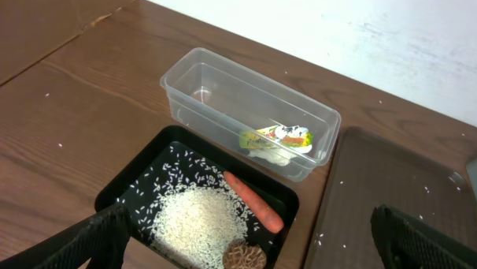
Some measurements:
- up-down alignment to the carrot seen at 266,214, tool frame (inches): down: 9.2
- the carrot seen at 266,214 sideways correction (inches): right: 0.8
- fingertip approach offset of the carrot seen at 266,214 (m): 0.235
